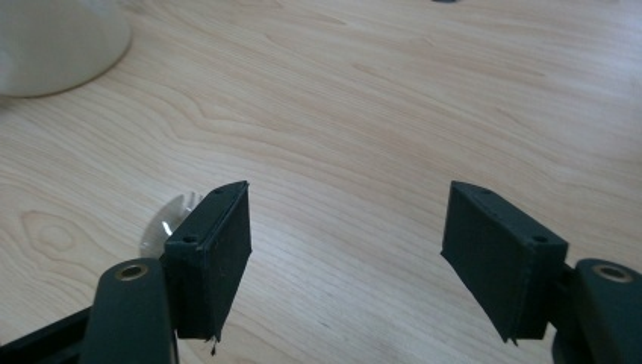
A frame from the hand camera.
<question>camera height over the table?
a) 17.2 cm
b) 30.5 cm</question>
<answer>a</answer>
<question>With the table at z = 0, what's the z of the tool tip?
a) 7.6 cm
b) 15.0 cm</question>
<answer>a</answer>
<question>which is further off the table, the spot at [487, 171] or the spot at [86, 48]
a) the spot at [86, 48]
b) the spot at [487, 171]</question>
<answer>a</answer>
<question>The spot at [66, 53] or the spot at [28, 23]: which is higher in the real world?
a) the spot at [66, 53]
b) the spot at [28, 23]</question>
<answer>b</answer>
